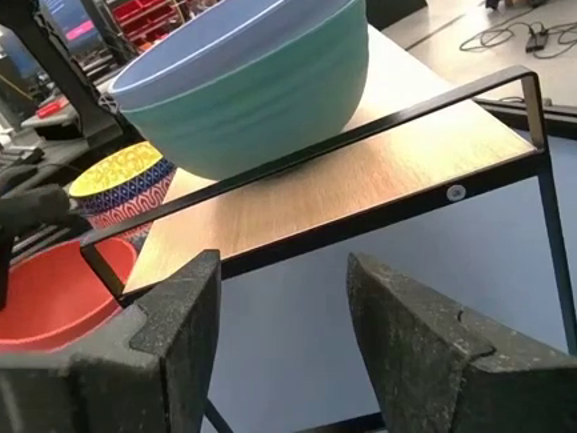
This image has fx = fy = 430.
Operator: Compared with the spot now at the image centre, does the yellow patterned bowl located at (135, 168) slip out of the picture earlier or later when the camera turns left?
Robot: later
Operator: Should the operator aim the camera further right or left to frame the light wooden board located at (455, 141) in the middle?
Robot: right
